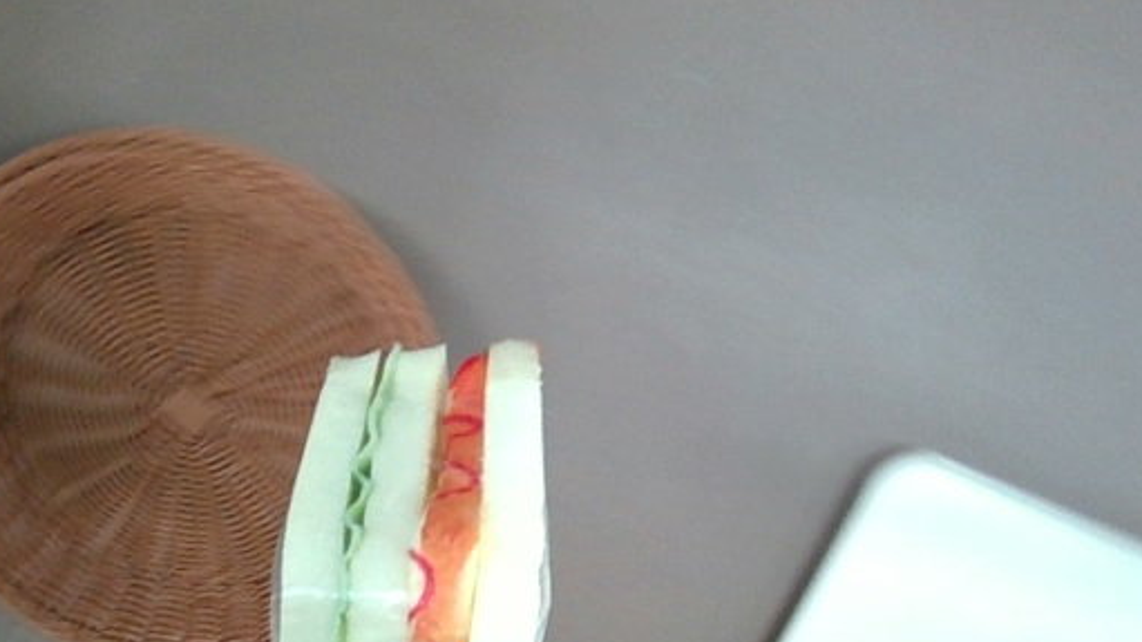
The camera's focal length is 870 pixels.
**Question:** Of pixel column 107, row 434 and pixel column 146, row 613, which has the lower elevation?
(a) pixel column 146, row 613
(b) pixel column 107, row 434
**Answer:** b

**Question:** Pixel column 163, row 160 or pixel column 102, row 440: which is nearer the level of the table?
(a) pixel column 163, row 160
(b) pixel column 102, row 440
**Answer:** b

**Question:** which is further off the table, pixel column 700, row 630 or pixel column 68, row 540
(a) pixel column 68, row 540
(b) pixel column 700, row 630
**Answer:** a

